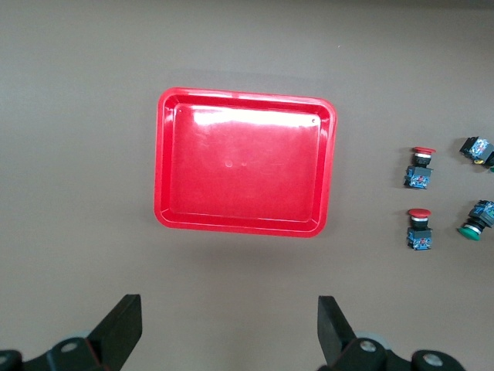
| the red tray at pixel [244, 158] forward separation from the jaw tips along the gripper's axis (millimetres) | 435 |
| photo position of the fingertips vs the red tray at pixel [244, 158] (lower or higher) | lower |
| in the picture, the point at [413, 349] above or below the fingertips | below |
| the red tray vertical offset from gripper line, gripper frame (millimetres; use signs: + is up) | 83 |
